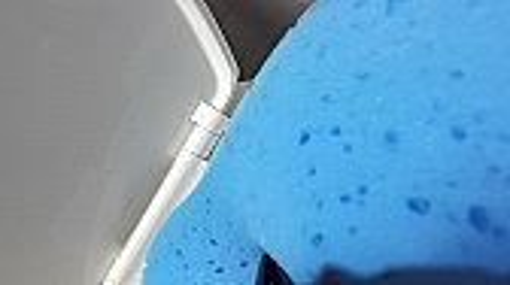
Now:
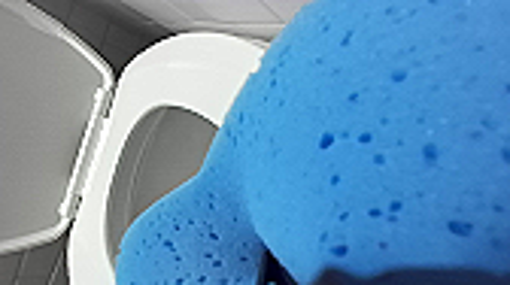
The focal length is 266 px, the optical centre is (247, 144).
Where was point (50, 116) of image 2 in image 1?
[115, 145]
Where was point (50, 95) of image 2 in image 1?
[125, 106]
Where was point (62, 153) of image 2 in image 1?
[120, 209]
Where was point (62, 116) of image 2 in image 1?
[135, 147]
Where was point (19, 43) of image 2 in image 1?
out of view
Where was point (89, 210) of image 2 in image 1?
out of view
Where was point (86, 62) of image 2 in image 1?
[200, 55]
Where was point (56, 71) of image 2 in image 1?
[146, 63]
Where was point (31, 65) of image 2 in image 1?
[107, 44]
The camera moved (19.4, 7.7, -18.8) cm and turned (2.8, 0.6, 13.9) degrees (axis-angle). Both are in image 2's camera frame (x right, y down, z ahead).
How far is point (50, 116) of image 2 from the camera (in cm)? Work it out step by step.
Match in image 1: (115, 145)
Lens distortion: small
Corrected for the turn = (115, 145) rotated by (-2.8, -0.6, -13.9) degrees = (117, 190)
Disparity in y = 190 - 116 = 74 px
Pixels from centre = 190 - 144 = 46 px
Depth = (focal length · move down - pixels from centre · move ahead) / disparity = (266 · 7.7 - 46 · (-18.8)) / 74 = (2048.2 - (-864.8)) / 74 = 2913 / 74 = 39.4 cm
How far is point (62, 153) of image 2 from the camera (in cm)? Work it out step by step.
Match in image 1: (120, 209)
Lens distortion: small
Corrected for the turn = (120, 209) rotated by (-2.8, -0.6, -13.9) degrees = (136, 253)
Disparity in y = 253 - 153 = 100 px
Pixels from centre = 253 - 144 = 109 px
Depth = (focal length · move down - pixels from centre · move ahead) / disparity = (266 · 7.7 - 109 · (-18.8)) / 100 = (2048.2 - (-2049.2)) / 100 = 4097.4 / 100 = 41.0 cm
